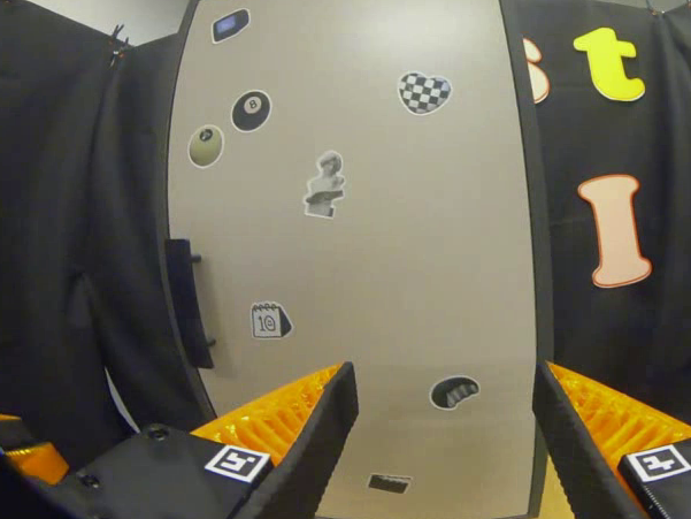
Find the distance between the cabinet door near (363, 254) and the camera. That's 328 mm.
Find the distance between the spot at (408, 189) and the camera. That's 308 mm.
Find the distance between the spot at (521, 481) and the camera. That's 337 mm.
